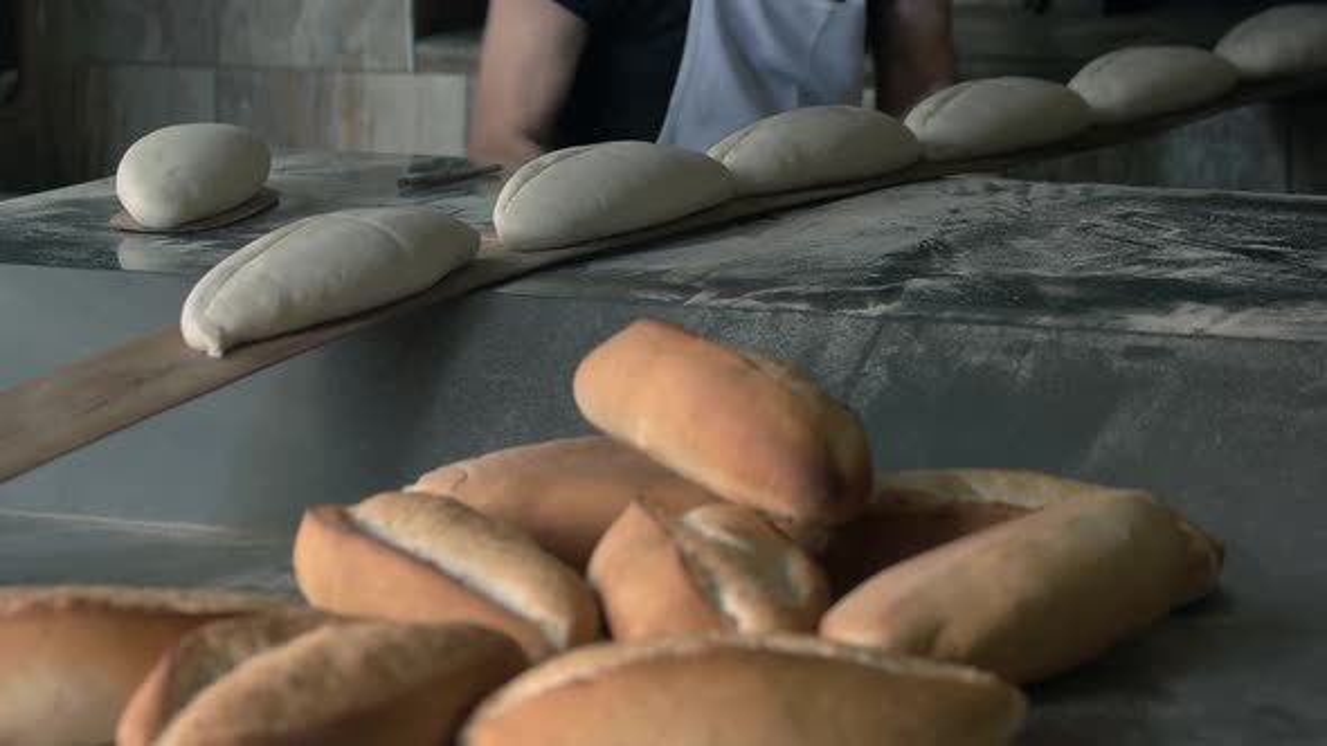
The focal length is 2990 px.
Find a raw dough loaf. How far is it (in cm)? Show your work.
Pixel: (322, 273)
Edge pixels: (181, 320), (473, 230)
Size in pixels = sqrt((473 - 181)^2 + (320 - 230)^2) = 306 px
Real size: about 23.1 cm
Distance from the camera = focal length * real size / size in pixels = 2990 * 23.1 / 306 = 225.7 cm
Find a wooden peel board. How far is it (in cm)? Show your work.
Pixel: (203, 223)
Edge pixels: (113, 228), (280, 201)
Size in pixels = sqrt((280 - 113)^2 + (228 - 201)^2) = 169 px
Real size: about 15.4 cm
Distance from the camera = focal length * real size / size in pixels = 2990 * 15.4 / 169 = 272.5 cm
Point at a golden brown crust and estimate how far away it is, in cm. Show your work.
Pixel: (1033, 587)
Edge pixels: (822, 632), (1213, 551)
Size in pixels = sqrt((1213 - 822)^2 + (632 - 551)^2) = 399 px
Real size: about 23.3 cm
Distance from the camera = focal length * real size / size in pixels = 2990 * 23.3 / 399 = 174.6 cm
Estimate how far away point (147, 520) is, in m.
2.289
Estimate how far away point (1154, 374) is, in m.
2.110
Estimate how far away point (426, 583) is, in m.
1.725
